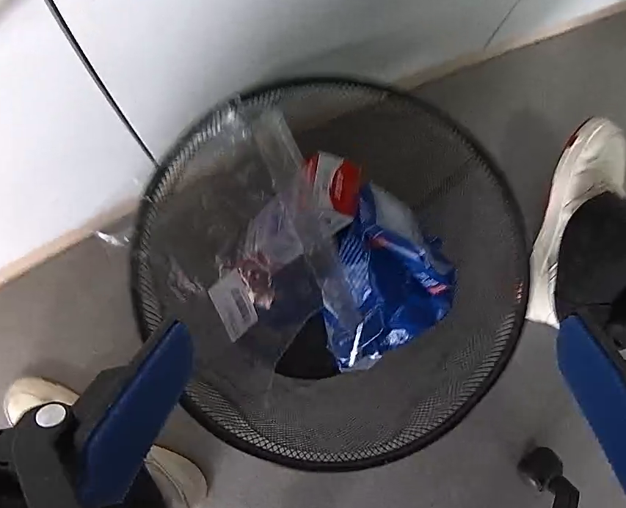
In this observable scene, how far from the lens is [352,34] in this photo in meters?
0.31

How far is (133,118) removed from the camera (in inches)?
10.75

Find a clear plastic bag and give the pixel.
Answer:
[274,230]

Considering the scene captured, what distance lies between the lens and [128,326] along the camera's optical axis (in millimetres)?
497

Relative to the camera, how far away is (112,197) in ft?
1.23

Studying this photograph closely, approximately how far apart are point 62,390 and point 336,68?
0.49 meters

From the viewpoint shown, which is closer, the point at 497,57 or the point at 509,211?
the point at 509,211

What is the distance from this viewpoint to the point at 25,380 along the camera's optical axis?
0.48 meters

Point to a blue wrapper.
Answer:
(392, 281)

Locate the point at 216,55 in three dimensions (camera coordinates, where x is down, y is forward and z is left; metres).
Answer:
(-0.119, 0.253, 0.062)

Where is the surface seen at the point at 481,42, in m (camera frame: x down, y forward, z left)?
(-0.241, 0.450, -0.190)

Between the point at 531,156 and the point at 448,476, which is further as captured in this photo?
the point at 531,156

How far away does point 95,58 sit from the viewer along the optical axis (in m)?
0.20

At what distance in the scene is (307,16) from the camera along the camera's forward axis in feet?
0.84

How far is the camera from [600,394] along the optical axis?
0.08 m

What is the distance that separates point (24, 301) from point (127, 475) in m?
0.53

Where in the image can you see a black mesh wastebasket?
(436, 142)

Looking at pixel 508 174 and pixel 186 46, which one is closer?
pixel 186 46

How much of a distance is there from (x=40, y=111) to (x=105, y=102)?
42mm

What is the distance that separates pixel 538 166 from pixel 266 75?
1.398 ft

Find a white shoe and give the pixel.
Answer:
(586, 171)
